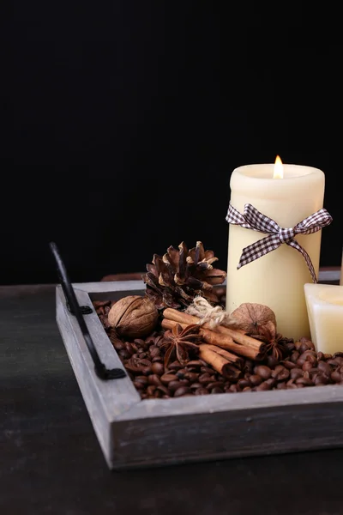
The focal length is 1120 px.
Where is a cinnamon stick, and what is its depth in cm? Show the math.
Pixel: (218, 335)
Edge pixels: (163, 313), (264, 353)
Span in the image = √((264 − 163)² + (353 − 313)²) = 109 px
True span ≈ 7.4 cm
Depth = focal length × true span ÷ span in the image = 1120 × 7.4 ÷ 109 = 76.0 cm
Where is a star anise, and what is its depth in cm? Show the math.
Pixel: (180, 342)
Edge pixels: (165, 366), (196, 324)
Span in the image = √((196 − 165)² + (366 − 324)²) = 52 px
True span ≈ 3.7 cm
Depth = focal length × true span ÷ span in the image = 1120 × 3.7 ÷ 52 = 79.7 cm
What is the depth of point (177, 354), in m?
0.765
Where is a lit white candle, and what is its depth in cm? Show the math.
Pixel: (279, 263)
Edge pixels: (278, 160), (278, 330)
Span in the image = 330 − 160 = 170 px
True span ≈ 12.2 cm
Depth = focal length × true span ÷ span in the image = 1120 × 12.2 ÷ 170 = 80.4 cm
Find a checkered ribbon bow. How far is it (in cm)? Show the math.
Pixel: (275, 233)
Edge pixels: (226, 221), (328, 224)
Span in the image = √((328 − 226)² + (224 − 221)²) = 102 px
True span ≈ 7.2 cm
Depth = focal length × true span ÷ span in the image = 1120 × 7.2 ÷ 102 = 79.1 cm
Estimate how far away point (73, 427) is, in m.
0.713
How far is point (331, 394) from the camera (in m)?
0.694
